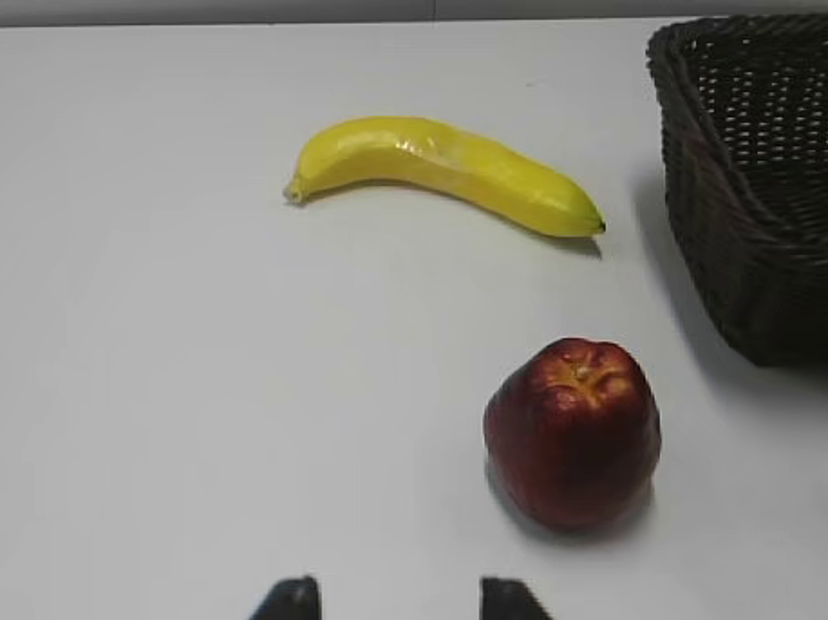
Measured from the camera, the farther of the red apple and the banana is the banana.
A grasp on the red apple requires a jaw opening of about 7 centimeters.
